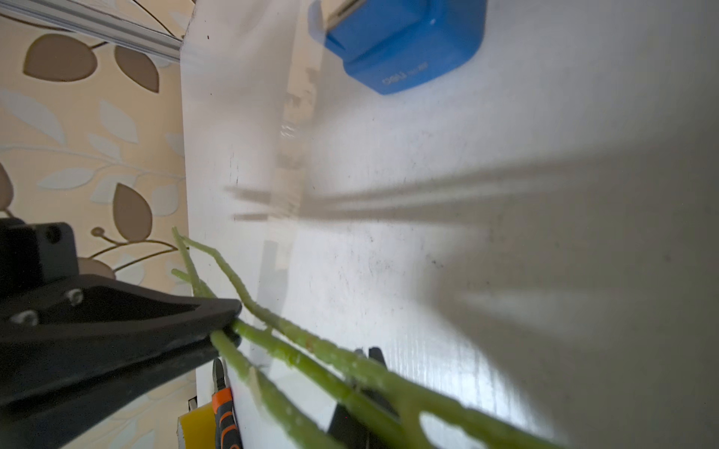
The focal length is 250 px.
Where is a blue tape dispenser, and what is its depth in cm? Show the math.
Pixel: (400, 42)
Edges: (326, 47), (479, 47)
Span in the image = 479 − 326 = 153 px
Real span ≈ 5.5 cm
Depth = focal length × real span ÷ span in the image = 250 × 5.5 ÷ 153 = 9.0 cm
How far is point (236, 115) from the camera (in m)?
0.270
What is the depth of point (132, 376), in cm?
9.2
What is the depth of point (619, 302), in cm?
6.6
